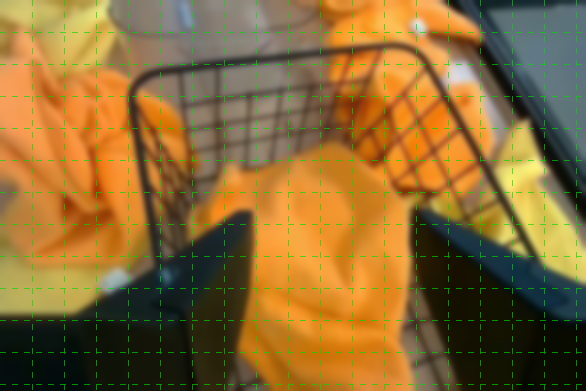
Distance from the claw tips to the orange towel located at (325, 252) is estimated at 22cm.
